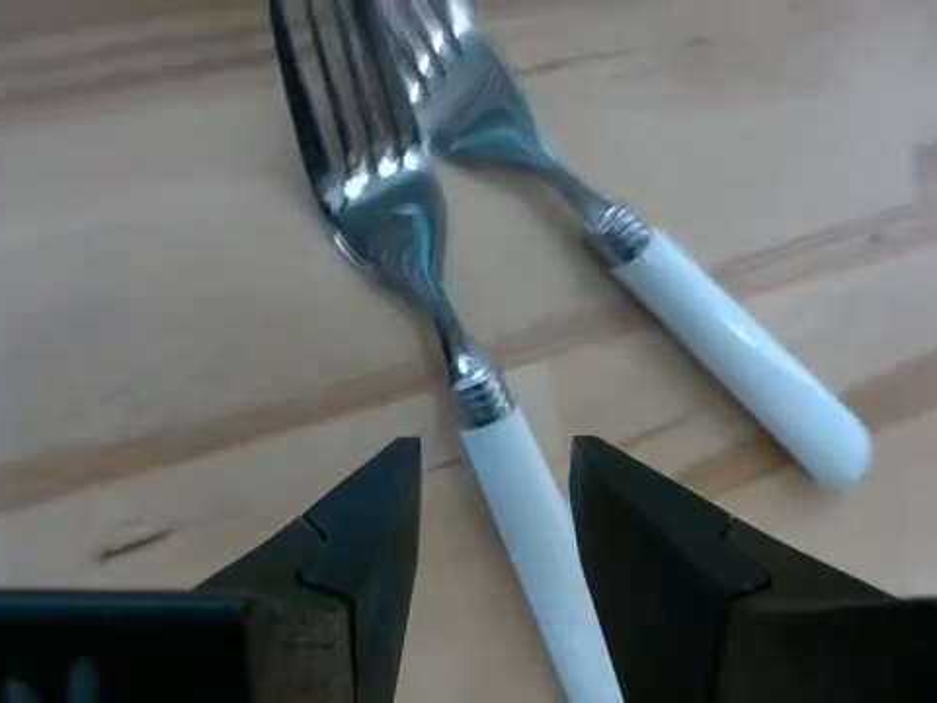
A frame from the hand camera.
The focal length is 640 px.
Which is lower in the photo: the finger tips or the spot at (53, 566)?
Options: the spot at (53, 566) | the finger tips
the spot at (53, 566)
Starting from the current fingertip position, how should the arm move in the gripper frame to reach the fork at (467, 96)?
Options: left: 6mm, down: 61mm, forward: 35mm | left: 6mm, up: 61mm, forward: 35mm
left: 6mm, up: 61mm, forward: 35mm
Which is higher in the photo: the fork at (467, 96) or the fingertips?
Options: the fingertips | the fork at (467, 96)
the fork at (467, 96)
